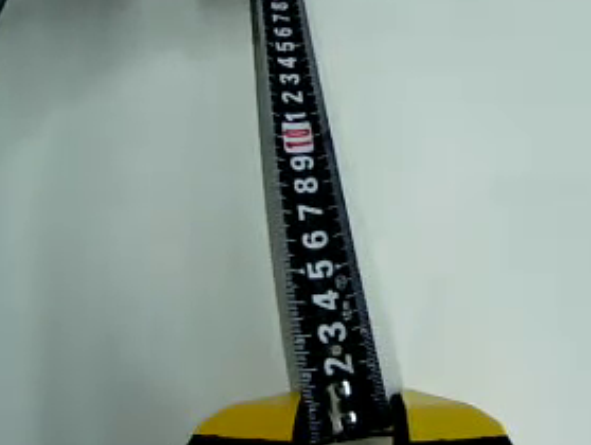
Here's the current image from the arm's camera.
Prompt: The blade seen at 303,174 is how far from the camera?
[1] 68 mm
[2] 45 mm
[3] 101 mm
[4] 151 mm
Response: 4

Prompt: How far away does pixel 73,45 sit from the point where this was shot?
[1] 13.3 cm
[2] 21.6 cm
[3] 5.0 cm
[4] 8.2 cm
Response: 2

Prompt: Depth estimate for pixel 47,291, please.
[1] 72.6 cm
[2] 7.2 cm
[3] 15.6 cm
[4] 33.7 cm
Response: 3

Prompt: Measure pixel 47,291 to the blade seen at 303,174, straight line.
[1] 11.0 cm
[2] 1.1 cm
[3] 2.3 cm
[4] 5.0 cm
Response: 1

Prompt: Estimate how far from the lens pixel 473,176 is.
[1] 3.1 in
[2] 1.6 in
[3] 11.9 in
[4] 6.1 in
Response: 4

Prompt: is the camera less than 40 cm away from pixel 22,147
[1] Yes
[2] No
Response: 1

